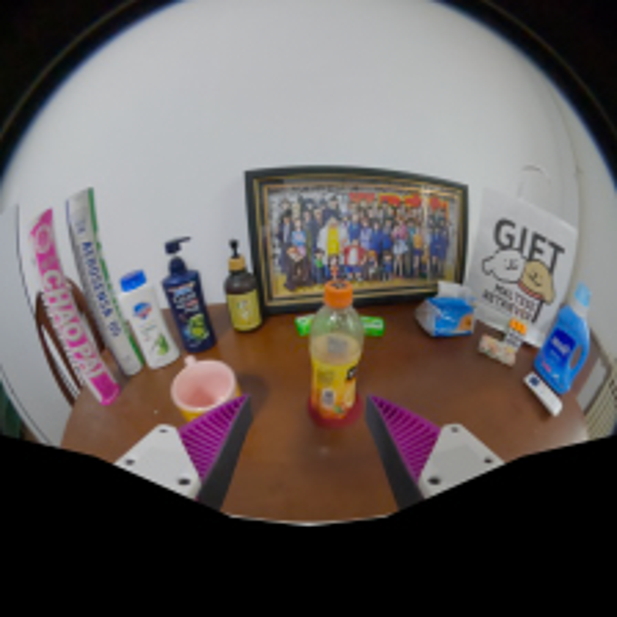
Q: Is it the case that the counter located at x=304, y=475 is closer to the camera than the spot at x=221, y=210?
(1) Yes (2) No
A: (1) Yes
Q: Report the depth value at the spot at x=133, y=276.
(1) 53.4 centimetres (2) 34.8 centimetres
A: (2) 34.8 centimetres
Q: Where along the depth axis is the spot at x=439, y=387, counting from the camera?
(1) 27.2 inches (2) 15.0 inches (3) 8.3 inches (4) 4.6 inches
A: (2) 15.0 inches
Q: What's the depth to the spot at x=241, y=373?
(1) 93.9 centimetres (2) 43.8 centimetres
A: (2) 43.8 centimetres
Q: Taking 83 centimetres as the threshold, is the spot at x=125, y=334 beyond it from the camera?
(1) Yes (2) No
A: (2) No
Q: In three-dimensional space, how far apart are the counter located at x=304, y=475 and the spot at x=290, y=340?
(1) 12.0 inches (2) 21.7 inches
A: (1) 12.0 inches
